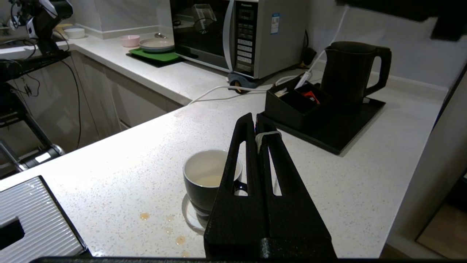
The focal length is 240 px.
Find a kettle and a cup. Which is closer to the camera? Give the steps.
Kettle: at (351, 55), depth ≈ 62.5 cm
Cup: at (203, 166), depth ≈ 39.7 cm
Depths: 39.7 < 62.5
Closer to the camera: cup
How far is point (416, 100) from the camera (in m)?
0.780
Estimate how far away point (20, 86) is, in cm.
128.1
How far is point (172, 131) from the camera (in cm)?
62.5
